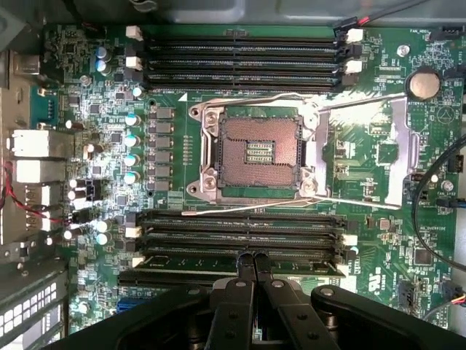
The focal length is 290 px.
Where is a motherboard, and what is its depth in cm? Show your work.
Pixel: (226, 140)
Edge pixels: (52, 179), (421, 176)
Size in pixels = √((421 − 52)² + (179 − 176)²) = 369 px
Actual size ≈ 25.3 cm
Distance = focal length × actual size / size in pixels = 290 × 25.3 / 369 = 19.9 cm
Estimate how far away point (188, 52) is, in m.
0.203
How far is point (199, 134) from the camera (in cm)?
20.7
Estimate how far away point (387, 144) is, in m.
0.202
